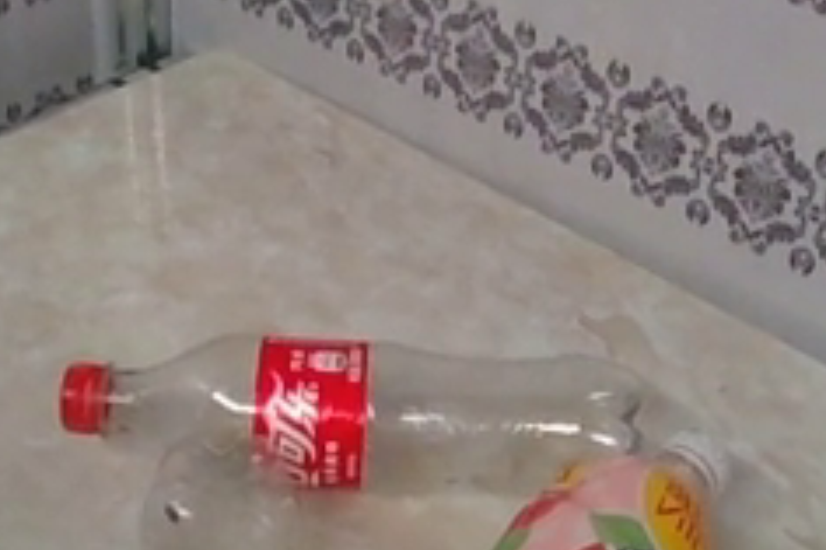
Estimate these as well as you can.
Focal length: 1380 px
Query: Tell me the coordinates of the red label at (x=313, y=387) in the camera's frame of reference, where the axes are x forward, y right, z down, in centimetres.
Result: 55.9, -3.1, 6.1
